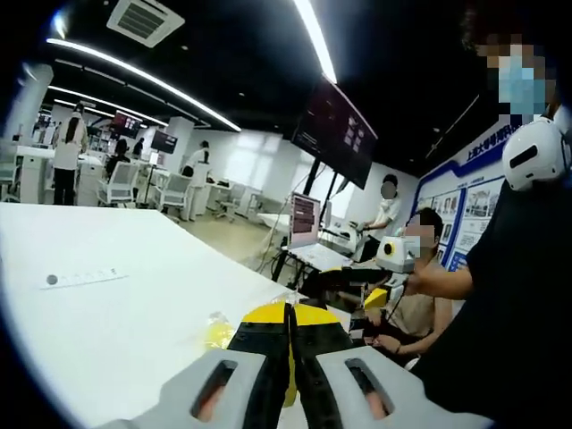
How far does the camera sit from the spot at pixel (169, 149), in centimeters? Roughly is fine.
approximately 292cm
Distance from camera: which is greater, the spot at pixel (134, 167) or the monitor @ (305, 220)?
the spot at pixel (134, 167)
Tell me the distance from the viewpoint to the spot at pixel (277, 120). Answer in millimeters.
approximately 4322mm
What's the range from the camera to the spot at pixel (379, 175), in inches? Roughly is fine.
approximately 172in
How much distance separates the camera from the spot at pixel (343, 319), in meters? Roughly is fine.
approximately 0.55m
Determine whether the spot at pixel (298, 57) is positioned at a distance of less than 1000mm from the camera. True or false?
false
